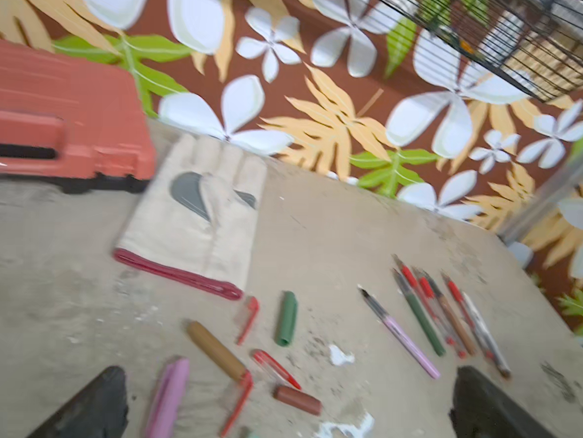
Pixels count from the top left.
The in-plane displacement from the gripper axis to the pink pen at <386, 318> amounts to 120mm right and 224mm down.
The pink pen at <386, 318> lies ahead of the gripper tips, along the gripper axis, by 245mm.
